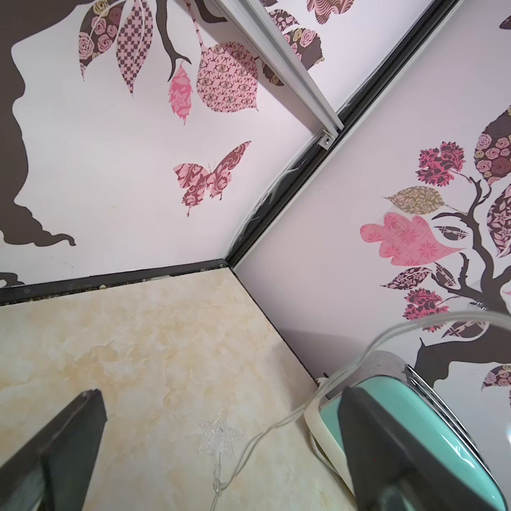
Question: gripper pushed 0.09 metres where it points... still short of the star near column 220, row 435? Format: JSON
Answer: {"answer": true}

